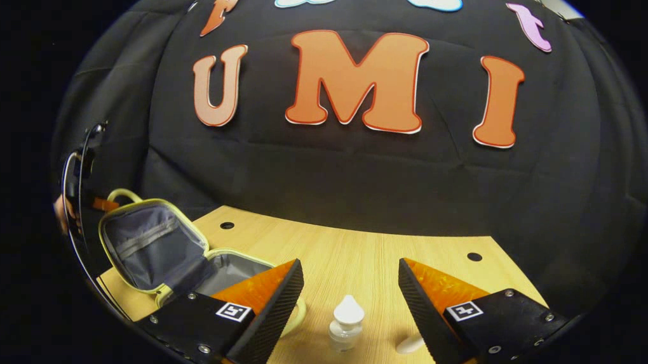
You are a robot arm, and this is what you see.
Need depth of the surface at (383, 247) from the camera. Give it in m. Number only.
0.560
Need depth of the small white pump bottle @ (344, 325) from the camera. Give it in m. Number only.
0.177
Need depth of the wooden table @ (346, 244) from the camera. Give it in m. Number only.
0.580
